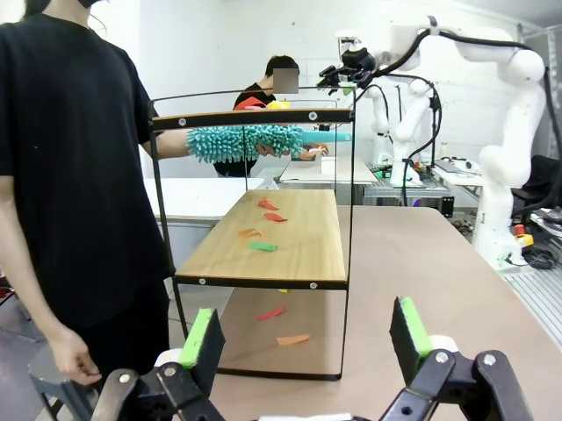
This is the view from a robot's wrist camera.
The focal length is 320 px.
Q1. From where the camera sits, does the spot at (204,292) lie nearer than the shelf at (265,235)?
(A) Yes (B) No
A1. B

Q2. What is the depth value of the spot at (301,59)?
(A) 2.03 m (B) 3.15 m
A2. B

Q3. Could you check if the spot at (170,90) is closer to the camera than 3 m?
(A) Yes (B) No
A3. A

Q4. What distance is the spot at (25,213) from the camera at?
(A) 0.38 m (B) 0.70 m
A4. A

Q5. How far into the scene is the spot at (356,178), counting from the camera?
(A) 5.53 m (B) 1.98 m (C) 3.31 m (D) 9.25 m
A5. B

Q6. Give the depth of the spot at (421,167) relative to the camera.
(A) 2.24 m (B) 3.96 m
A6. A

